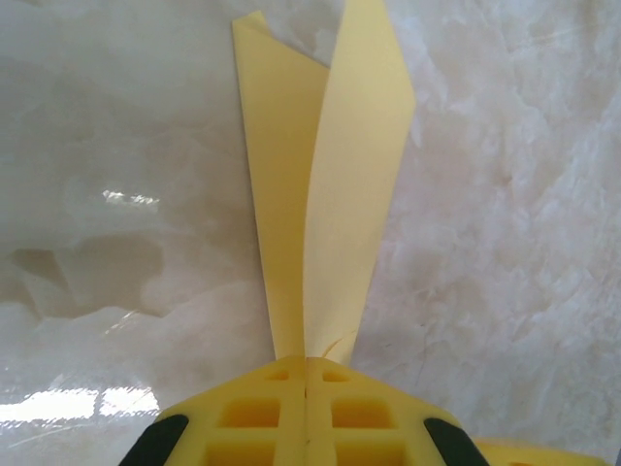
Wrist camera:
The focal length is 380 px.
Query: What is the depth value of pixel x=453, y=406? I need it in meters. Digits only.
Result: 0.237
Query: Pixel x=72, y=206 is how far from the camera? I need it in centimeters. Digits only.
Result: 10.9
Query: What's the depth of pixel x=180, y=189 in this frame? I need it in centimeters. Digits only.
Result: 12.5
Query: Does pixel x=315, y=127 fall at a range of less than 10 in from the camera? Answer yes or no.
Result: Yes
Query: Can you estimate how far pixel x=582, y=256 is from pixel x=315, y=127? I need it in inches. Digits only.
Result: 10.9
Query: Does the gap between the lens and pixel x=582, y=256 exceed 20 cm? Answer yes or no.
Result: Yes
